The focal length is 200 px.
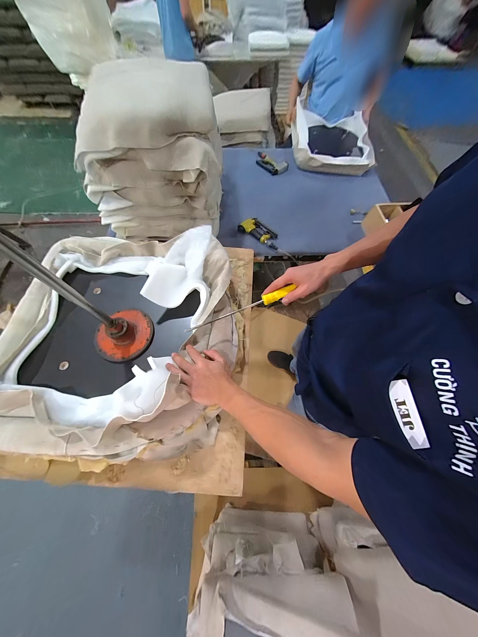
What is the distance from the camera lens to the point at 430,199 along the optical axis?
239 millimetres

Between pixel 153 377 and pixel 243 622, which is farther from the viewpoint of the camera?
pixel 243 622

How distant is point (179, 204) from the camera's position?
94.0 centimetres

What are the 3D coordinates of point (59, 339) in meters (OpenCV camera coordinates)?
(-0.470, 0.055, 0.533)

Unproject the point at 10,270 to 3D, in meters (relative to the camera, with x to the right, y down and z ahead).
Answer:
(-2.183, -0.463, 1.941)

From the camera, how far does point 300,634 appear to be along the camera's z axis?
20.85 inches

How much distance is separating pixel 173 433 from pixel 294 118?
2058mm

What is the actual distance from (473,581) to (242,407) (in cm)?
28.3

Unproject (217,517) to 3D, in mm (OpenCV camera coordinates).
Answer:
(-106, 993, 1014)

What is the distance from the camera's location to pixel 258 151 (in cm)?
141.2

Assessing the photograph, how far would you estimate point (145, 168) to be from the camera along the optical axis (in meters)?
0.801

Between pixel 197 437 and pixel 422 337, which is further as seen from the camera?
pixel 197 437

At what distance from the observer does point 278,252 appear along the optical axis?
111.7cm

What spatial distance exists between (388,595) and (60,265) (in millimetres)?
1357

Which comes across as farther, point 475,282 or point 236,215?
point 236,215

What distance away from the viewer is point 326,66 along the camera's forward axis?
1300 millimetres

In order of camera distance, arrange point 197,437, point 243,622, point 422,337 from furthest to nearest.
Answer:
point 243,622, point 197,437, point 422,337

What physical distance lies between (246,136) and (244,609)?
256.0 cm

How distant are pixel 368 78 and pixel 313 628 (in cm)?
275.3

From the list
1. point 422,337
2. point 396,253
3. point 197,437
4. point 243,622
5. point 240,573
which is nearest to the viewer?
point 422,337

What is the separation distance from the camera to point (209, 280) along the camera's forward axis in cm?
58.4

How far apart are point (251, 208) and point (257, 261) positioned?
383 mm

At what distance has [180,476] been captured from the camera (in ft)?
1.526
